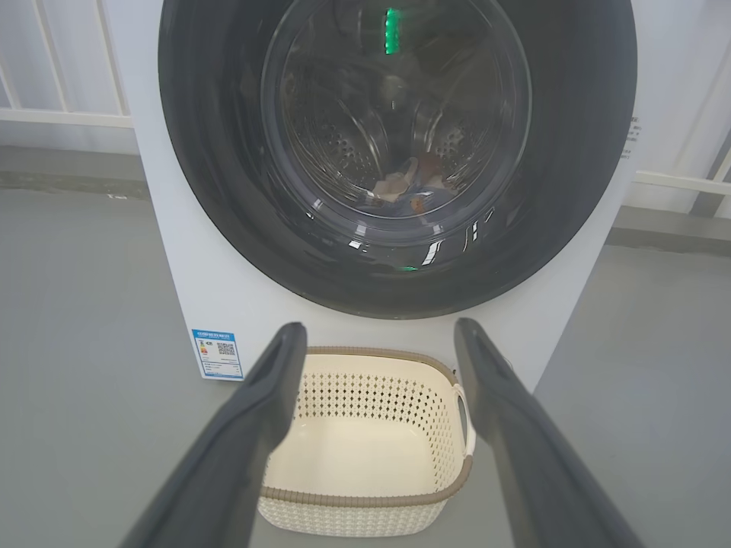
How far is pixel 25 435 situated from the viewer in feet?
1.78

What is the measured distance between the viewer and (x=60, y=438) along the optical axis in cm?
54.6

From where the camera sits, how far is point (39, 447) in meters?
0.53

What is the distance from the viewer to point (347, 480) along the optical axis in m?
0.51

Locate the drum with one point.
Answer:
(330, 144)

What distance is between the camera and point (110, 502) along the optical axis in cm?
48.9

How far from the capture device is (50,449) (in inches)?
21.00
